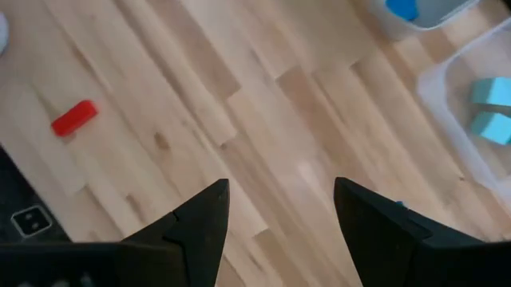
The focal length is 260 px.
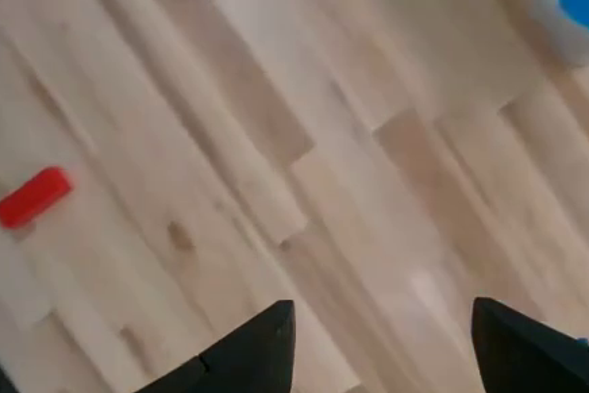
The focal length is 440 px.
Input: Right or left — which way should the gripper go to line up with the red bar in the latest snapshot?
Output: left
